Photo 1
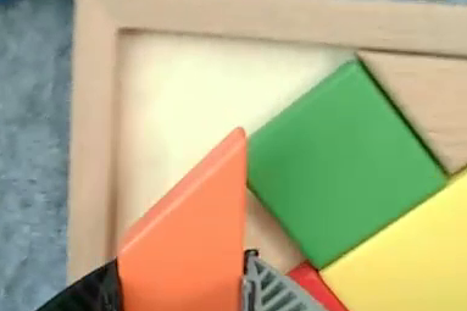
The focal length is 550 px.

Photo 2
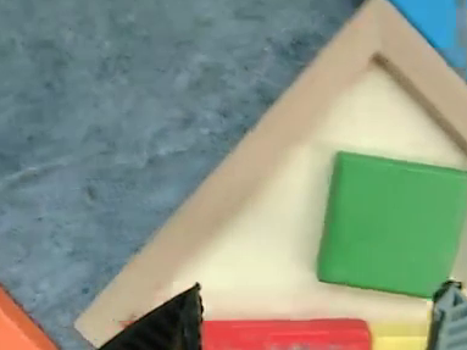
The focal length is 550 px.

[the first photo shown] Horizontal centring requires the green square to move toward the left.
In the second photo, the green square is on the right.
